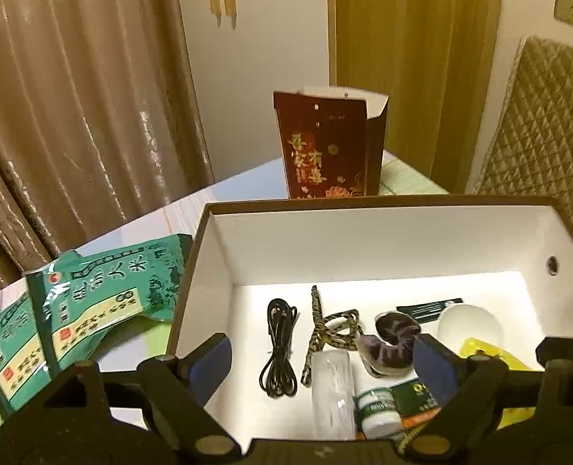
What depth would a depth sensor at the camera report for point <382, 349>? I need it in m. Just the number.
0.289
which one closer to camera, point <363, 52> or point <76, 224>?
point <363, 52>
What is the distance between the camera and point <555, 311>? I need it in m. Just the number.
0.288
Not the pixel distance, the real one: how far is point <382, 349> from point <363, 52>? I need it in m. Just the number.
0.469
